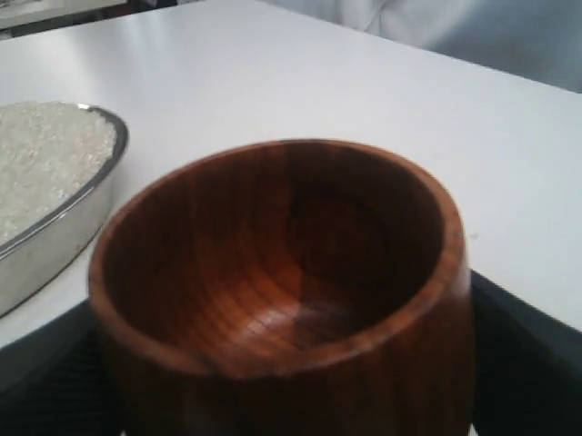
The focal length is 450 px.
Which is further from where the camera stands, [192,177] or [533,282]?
[533,282]

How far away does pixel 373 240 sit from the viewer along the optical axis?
0.116 metres

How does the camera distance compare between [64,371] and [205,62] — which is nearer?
[64,371]

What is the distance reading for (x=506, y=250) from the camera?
189 millimetres

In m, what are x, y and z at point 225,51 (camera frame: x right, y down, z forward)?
(-0.075, -0.175, 0.529)

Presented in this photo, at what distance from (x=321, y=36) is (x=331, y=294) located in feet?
1.510

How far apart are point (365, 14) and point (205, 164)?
737 mm

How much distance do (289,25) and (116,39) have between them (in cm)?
26.1

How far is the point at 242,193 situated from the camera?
0.119 meters

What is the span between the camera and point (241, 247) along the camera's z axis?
0.406ft

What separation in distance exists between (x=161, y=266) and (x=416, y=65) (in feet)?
1.149

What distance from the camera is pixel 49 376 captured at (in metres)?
0.073

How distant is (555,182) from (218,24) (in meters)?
0.565

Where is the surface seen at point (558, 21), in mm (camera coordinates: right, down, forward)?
(305, -203, 513)

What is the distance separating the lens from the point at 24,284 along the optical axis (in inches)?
7.57

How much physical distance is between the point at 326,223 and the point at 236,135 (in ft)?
0.703

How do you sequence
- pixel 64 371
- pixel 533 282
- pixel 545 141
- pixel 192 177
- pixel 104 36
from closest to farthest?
pixel 64 371 → pixel 192 177 → pixel 533 282 → pixel 545 141 → pixel 104 36

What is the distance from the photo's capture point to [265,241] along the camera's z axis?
0.412ft

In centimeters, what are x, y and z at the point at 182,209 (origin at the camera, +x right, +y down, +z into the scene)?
(-2.7, 0.2, 11.2)

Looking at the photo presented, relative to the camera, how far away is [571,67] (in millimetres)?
518

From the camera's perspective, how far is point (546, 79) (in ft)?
1.798

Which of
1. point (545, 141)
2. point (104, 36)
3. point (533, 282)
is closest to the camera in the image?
point (533, 282)

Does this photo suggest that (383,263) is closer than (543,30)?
Yes
